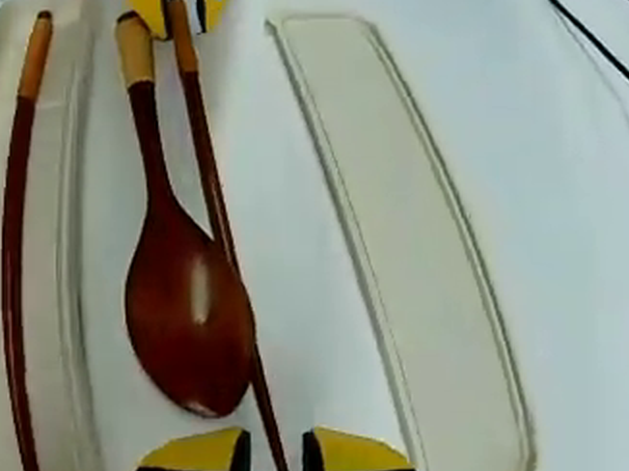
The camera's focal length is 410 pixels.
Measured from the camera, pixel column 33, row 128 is 13.4 cm away.
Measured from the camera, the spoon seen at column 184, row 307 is 11.4 cm away.
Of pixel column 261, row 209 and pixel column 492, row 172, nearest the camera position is pixel column 261, row 209.
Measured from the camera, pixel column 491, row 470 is 12.8 cm away.
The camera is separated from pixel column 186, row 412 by 11.4 cm.
